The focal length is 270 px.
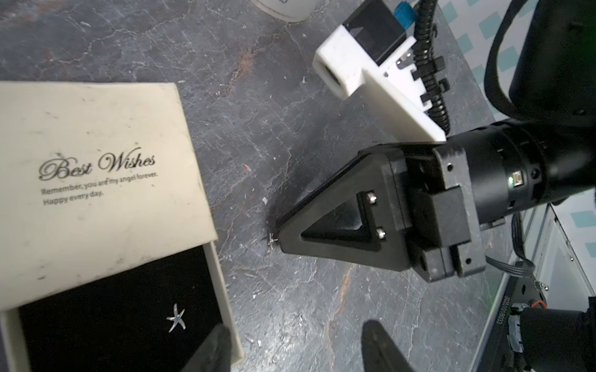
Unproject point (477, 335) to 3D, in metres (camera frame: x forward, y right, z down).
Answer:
(0.289, 0.190, 0.149)

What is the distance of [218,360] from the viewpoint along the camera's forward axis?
81mm

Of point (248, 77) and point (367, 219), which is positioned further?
point (248, 77)

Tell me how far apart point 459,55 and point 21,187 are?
559 mm

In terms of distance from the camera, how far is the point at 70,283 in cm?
9.8

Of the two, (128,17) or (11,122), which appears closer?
(11,122)

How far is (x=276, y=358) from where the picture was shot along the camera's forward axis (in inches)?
6.61

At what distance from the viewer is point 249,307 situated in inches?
6.56

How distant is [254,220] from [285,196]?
0.03 meters

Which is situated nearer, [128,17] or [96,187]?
[96,187]

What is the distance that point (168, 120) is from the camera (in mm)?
133

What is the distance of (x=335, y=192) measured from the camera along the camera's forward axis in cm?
16.9

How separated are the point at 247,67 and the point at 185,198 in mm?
126

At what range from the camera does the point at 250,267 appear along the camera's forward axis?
0.17 metres

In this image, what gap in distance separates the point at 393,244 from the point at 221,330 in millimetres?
112

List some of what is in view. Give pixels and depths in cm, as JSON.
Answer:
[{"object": "counter", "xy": [303, 321], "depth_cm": 18.4}, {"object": "open drawer", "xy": [100, 350], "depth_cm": 10.9}]

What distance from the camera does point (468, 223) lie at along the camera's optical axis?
0.14 m

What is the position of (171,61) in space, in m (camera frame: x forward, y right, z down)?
(0.179, -0.084, -0.077)
